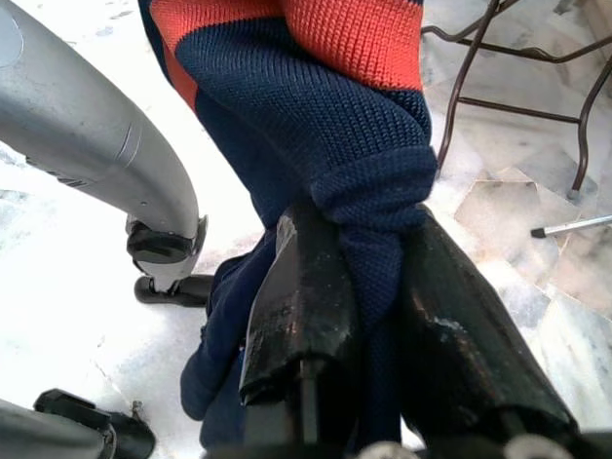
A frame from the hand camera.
Along the camera's viewing axis, the spot at pixel (414, 112) is 66 millimeters out.
In this photo, of the spot at pixel (72, 286) and the spot at pixel (380, 255), the more distant one is the spot at pixel (72, 286).
From the camera, the spot at pixel (471, 236) is more distant than the spot at pixel (409, 186) by 969 millimeters.
